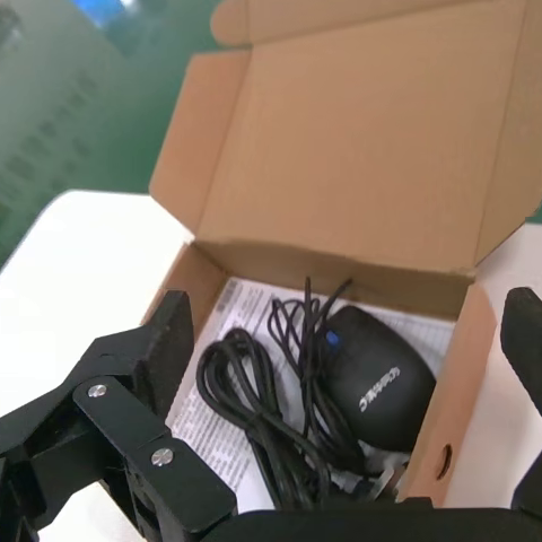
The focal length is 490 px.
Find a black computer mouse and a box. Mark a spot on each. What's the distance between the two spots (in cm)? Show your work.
Black computer mouse: at (378, 377), depth ≈ 25.3 cm
Box: at (351, 166), depth ≈ 30.8 cm
Difference across the image ≈ 12.1 cm
Depth difference = 30.8 - 25.3 = 5.5 cm
Straight-line distance = √(difference across the image² + depth difference²) = √(12.1² + 5.5²) = 13.3 cm
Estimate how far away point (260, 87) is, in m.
0.383
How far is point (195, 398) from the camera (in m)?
0.351
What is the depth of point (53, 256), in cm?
56.1
